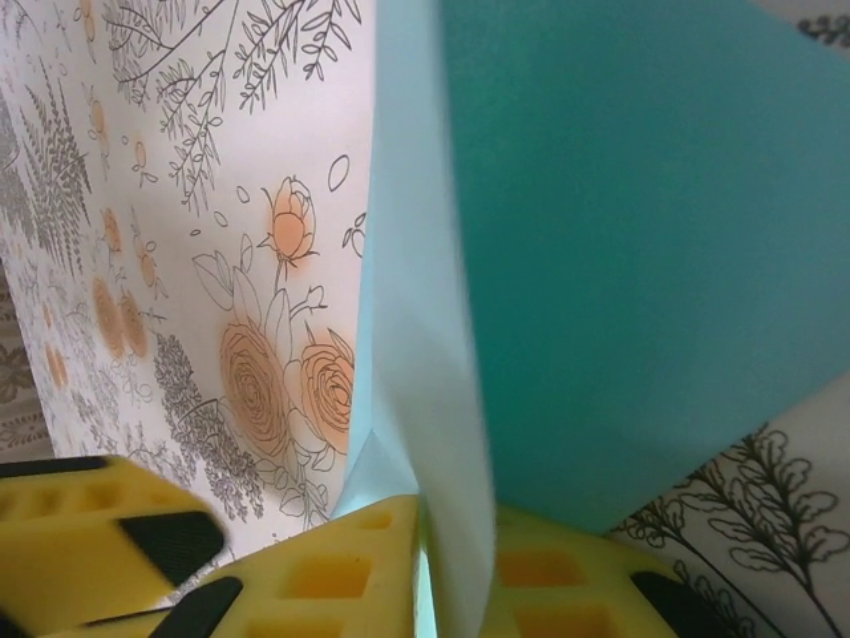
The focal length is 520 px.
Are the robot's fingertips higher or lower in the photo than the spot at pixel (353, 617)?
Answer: In the photo, the robot's fingertips appear higher than the spot at pixel (353, 617).
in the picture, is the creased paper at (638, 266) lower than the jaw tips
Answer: No.
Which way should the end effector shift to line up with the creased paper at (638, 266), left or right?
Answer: Going by the photo, right.
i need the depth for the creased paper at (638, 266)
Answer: It's about 5.9 centimeters away.
